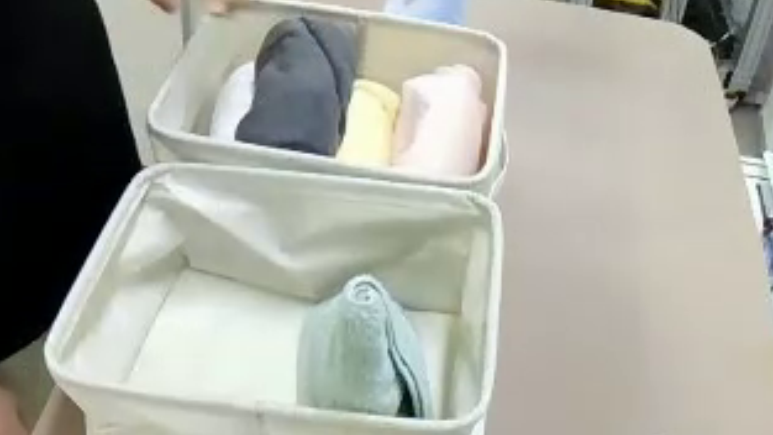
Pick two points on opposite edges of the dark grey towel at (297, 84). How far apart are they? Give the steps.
True size ≈ 8.2 cm
Edges: (258, 76), (350, 95)
Apparent size = √((350 − 258)² + (95 − 76)²) = 94 px
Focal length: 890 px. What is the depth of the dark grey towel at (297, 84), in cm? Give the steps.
Distance from the camera = focal length × true size / apparent size = 890 × 8.2 / 94 = 77.6 cm
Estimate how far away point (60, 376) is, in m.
0.530
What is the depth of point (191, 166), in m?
0.678
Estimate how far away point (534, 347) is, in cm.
72.7
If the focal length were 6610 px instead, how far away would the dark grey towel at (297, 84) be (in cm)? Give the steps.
Distance from the camera = focal length × true size / apparent size = 6610 × 8.2 / 94 = 576.6 cm
